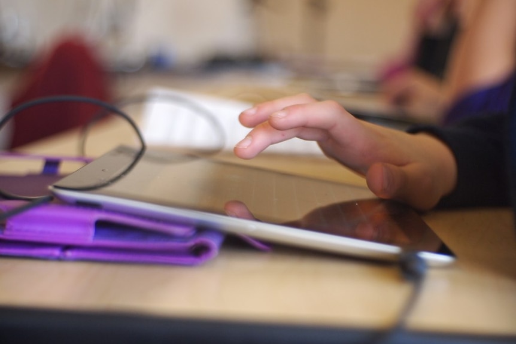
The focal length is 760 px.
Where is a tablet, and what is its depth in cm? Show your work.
Location: (251, 203)
Endpoints: (53, 185), (451, 256)
Size in pixels = √((451 - 53)² + (256 - 185)²) = 404 px
True size ≈ 23.0 cm
Depth = focal length · true size / size in pixels = 760 · 23.0 / 404 = 43.3 cm
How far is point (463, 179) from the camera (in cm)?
50.9
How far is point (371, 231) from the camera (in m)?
0.42
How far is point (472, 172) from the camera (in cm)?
51.4
